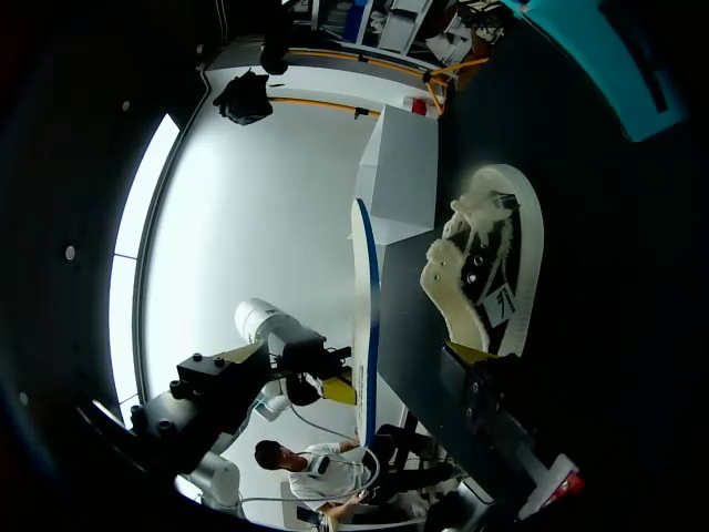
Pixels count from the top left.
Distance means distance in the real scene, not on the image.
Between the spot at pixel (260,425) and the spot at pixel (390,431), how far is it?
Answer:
Around 1013 mm.
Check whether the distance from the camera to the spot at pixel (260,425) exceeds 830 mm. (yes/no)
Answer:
Yes.
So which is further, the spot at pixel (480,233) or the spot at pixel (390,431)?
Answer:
The spot at pixel (390,431) is more distant.
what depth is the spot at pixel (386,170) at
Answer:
It's about 451 mm away.
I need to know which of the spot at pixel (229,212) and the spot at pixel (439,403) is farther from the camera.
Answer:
The spot at pixel (229,212) is the farther one.
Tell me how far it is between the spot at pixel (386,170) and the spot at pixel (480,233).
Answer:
Estimated: 306 mm.
